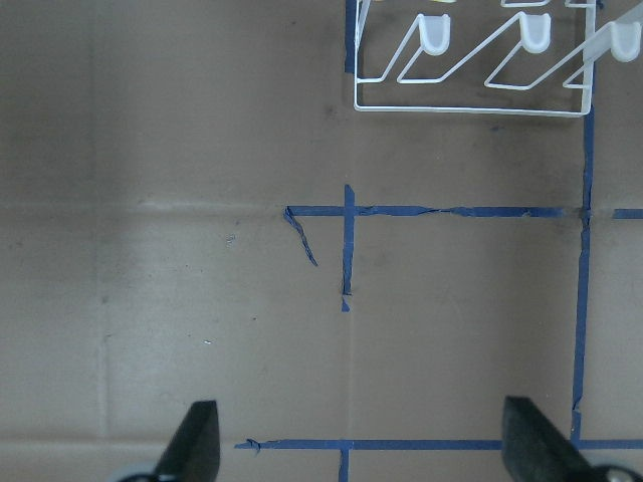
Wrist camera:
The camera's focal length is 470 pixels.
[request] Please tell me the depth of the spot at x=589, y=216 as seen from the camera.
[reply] around 46.8 cm
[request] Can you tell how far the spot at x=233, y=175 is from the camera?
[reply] around 46.3 cm
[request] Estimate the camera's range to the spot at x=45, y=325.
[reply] around 47.0 cm
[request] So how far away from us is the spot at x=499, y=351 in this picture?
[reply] around 47.6 cm
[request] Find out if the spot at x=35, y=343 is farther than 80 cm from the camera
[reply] no
